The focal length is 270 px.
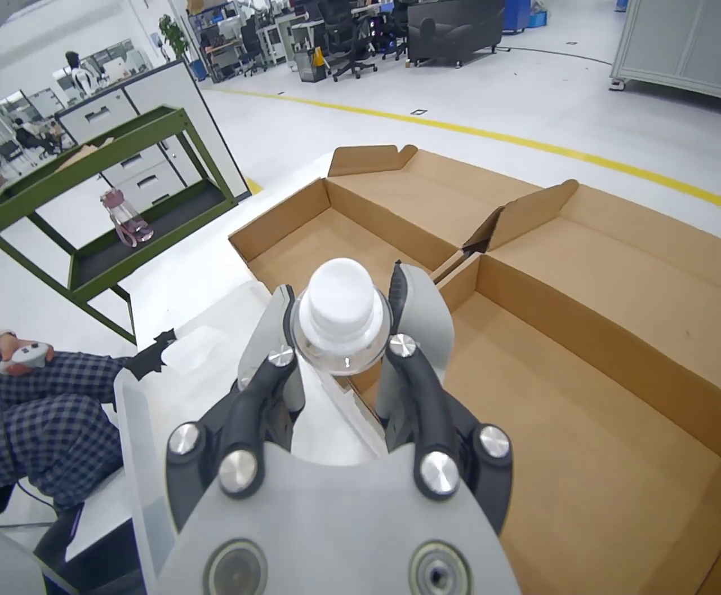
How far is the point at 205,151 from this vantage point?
2.991ft

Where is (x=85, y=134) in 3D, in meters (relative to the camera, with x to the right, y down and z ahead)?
(-1.508, -0.872, 1.443)

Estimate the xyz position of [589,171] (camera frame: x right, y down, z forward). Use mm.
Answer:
(1301, -618, 1334)

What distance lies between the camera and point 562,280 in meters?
0.268

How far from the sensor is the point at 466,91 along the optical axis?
7.962ft

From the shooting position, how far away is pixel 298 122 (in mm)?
2842

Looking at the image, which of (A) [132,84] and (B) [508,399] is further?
(A) [132,84]

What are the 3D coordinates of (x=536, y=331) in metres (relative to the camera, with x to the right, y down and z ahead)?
(0.220, 0.053, 0.302)

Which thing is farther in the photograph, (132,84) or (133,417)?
(132,84)

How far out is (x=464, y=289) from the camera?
334 mm

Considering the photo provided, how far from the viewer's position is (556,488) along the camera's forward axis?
0.215m

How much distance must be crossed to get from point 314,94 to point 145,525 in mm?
4163

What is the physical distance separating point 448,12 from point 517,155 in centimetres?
233.8

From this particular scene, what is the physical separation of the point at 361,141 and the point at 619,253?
2.194m

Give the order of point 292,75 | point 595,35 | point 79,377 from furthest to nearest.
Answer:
1. point 292,75
2. point 595,35
3. point 79,377

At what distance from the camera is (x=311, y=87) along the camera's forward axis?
3.631 meters

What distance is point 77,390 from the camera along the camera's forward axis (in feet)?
1.863

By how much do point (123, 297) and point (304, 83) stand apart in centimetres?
409.2

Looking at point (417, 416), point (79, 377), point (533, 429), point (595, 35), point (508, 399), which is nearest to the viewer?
point (417, 416)

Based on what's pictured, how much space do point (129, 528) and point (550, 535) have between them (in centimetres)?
72.7

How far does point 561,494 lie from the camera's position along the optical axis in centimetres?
21.2

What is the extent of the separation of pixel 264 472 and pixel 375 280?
1.188 ft
